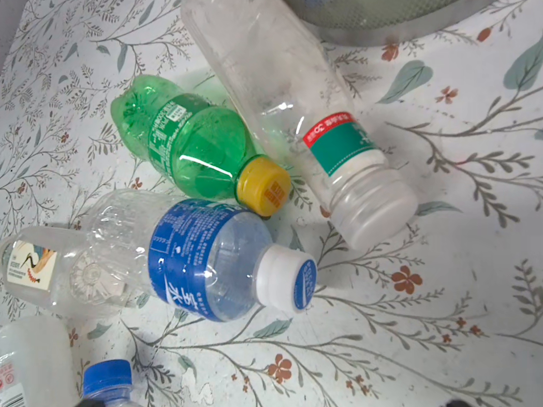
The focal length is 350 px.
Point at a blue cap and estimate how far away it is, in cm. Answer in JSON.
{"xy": [107, 374], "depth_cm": 23.0}
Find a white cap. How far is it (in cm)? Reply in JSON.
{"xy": [287, 268], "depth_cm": 17.2}
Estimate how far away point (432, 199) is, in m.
0.190
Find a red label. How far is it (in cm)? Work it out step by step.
Location: (338, 118)
Opposite edges: (304, 142), (349, 113)
Apparent size = sqrt((349 - 304)^2 + (142 - 113)^2) = 54 px
Actual size: about 2.7 cm
Distance = focal length * actual size / apparent size = 350 * 2.7 / 54 = 17.5 cm
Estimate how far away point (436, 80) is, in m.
0.206
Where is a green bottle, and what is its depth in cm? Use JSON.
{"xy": [180, 133], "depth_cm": 21.4}
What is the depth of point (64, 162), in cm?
40.2
